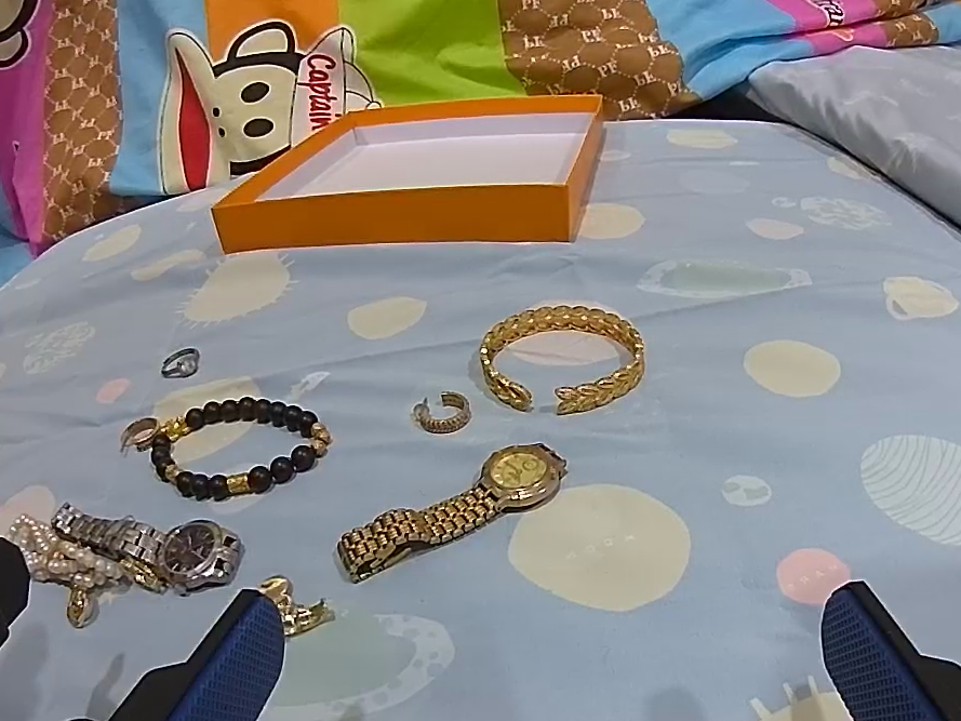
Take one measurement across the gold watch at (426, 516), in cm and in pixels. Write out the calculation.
Real size ≈ 7.2 cm
Opposite edges: (337, 555), (563, 459)
Size in pixels = sqrt((563 - 337)^2 + (555 - 459)^2) = 246 px
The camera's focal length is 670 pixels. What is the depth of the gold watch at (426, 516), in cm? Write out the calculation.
Distance from the camera = focal length * real size / size in pixels = 670 * 7.2 / 246 = 19.6 cm
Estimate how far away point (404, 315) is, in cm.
28.1
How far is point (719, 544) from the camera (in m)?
0.17
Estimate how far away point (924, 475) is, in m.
0.19
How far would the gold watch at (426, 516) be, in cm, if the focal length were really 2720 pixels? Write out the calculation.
Distance from the camera = focal length * real size / size in pixels = 2720 * 7.2 / 246 = 79.6 cm
